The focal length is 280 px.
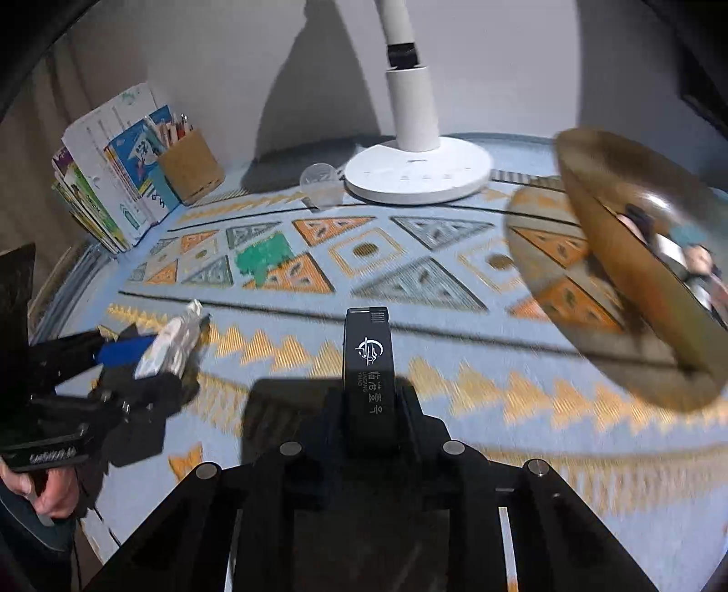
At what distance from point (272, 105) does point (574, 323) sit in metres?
0.468

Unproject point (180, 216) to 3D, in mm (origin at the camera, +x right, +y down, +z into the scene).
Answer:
(-327, -187, 386)

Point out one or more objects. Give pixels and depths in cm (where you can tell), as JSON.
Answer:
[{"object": "black lighter", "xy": [367, 364], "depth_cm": 13.2}, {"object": "amber glass bowl", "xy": [637, 281]}]

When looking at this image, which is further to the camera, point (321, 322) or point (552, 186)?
point (552, 186)

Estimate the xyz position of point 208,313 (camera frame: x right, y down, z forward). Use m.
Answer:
(-0.133, -0.008, 0.209)

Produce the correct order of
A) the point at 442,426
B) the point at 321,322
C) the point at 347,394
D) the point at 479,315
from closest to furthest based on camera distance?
the point at 442,426
the point at 347,394
the point at 479,315
the point at 321,322

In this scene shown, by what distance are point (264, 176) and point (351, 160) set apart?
16.9cm

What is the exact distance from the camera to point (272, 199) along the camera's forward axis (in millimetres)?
306

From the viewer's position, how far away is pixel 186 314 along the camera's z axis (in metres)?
0.171

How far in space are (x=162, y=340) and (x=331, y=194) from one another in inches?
7.96

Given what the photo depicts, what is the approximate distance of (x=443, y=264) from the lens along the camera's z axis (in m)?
0.183

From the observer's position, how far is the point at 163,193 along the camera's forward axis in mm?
395

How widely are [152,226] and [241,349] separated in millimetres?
462

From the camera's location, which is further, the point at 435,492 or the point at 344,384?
the point at 344,384

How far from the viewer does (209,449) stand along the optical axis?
13.9 cm

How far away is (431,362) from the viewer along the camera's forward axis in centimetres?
14.5

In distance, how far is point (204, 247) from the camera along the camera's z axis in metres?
0.283

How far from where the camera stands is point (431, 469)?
0.075 m
